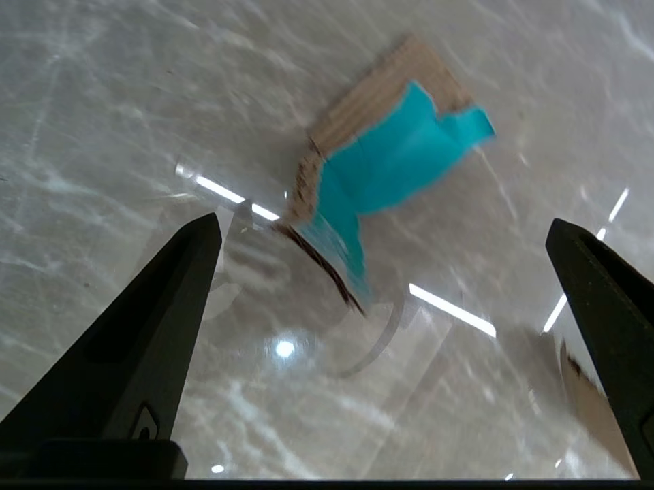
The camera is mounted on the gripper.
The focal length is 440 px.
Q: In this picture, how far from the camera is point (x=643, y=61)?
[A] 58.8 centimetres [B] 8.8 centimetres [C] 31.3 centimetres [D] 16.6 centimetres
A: [D] 16.6 centimetres
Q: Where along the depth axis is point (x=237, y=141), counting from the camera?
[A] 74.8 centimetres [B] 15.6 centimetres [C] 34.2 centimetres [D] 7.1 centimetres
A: [B] 15.6 centimetres
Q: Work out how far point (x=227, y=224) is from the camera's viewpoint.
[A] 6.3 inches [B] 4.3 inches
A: [A] 6.3 inches
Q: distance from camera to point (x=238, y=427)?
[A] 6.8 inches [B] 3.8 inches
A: [A] 6.8 inches
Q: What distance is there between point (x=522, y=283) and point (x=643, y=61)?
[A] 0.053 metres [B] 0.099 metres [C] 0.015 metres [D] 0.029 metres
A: [B] 0.099 metres
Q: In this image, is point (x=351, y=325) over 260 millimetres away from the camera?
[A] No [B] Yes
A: [A] No
